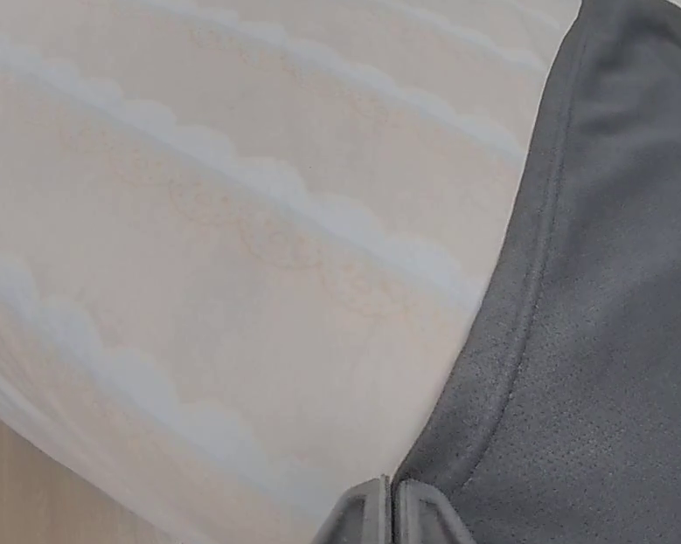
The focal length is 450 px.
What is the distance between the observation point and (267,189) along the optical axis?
15.2 cm

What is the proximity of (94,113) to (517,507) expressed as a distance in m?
0.198

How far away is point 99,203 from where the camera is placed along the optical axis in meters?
0.144

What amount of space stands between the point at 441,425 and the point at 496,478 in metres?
0.020

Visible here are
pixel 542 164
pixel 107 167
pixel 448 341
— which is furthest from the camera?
pixel 542 164

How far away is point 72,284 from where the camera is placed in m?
0.131

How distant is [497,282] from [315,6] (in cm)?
18.3

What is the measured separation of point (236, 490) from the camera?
116mm

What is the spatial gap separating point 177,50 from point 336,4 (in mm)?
95

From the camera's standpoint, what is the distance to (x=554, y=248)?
0.151m

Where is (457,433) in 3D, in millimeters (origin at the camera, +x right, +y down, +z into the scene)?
(29, 42, 110)

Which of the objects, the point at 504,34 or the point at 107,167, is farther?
the point at 504,34

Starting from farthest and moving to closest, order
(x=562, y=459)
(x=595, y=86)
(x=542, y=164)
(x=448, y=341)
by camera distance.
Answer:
1. (x=595, y=86)
2. (x=542, y=164)
3. (x=448, y=341)
4. (x=562, y=459)

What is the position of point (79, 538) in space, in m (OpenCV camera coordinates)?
(-0.300, 0.299, 0.438)

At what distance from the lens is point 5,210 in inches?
5.53

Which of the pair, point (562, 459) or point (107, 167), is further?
point (107, 167)

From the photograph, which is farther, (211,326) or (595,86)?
(595,86)

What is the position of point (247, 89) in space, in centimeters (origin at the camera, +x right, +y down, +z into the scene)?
(-3.9, -7.5, 17.9)

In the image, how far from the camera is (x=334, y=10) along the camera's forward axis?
0.225 metres

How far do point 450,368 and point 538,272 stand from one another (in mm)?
48

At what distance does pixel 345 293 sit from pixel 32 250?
103 mm

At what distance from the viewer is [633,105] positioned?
0.206m

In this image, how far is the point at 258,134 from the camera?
16.5 cm
